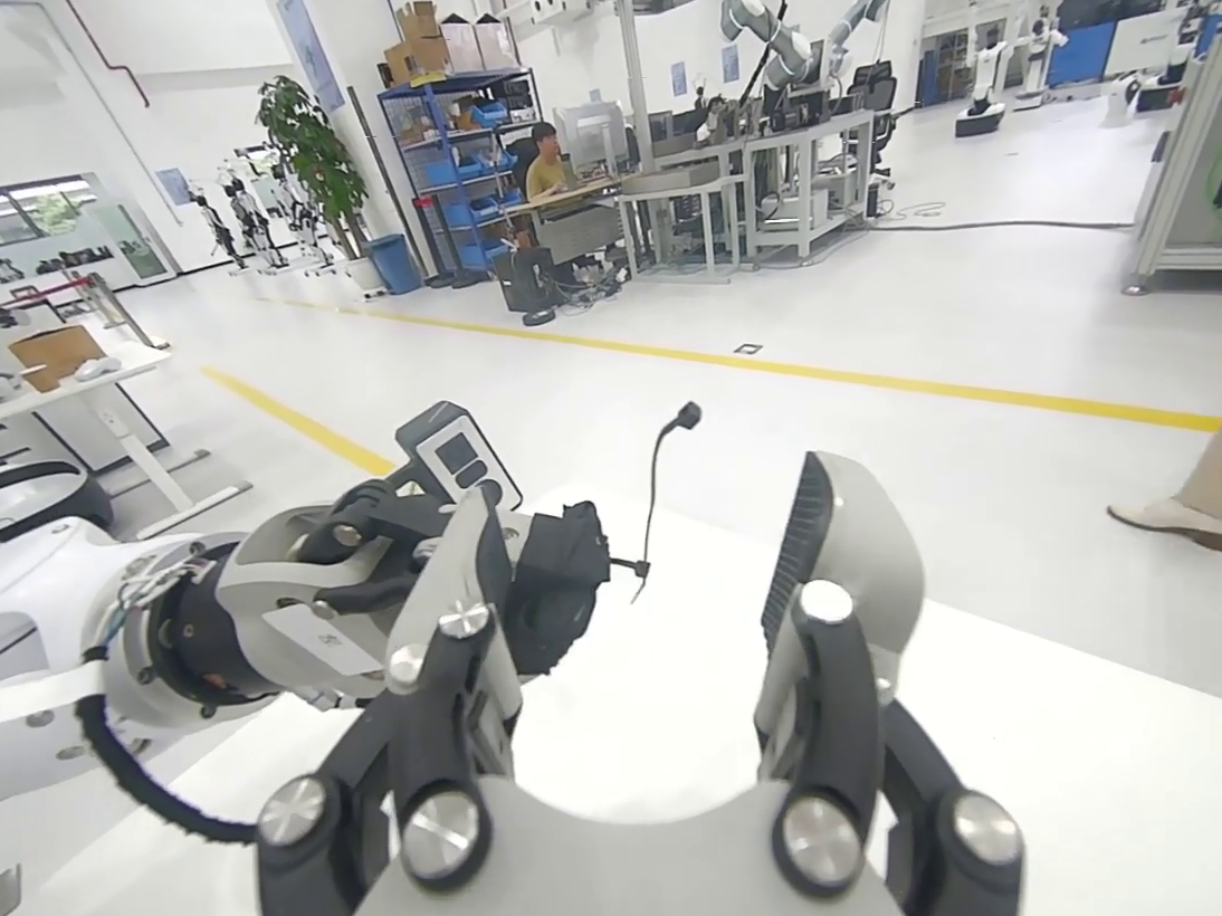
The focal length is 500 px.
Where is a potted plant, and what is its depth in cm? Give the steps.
Location: (303, 135)
Edges: (297, 179), (347, 150)
Apparent size = sqrt((347 - 297)**2 + (179 - 150)**2) = 58 px
Actual size ~ 55.5 cm
Distance = focal length * actual size / apparent size = 500 * 55.5 / 58 = 478.4 cm
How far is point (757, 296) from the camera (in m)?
3.27
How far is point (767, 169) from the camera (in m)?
3.60
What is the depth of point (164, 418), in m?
3.38
